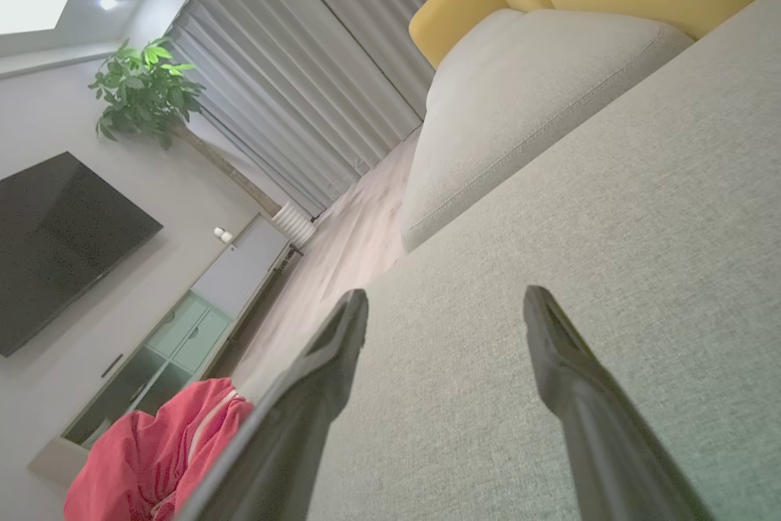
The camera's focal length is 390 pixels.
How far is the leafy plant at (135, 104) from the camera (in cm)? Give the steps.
Physical span ≈ 79.3 cm
Endpoints: (104, 136), (177, 63)
Apparent span = √((177 − 104)² + (136 − 63)²) = 103 px
Depth = focal length × physical span ÷ apparent span = 390 × 79.3 ÷ 103 = 300.3 cm
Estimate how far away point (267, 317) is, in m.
2.598
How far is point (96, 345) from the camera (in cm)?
207.7
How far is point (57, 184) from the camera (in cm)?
224.0
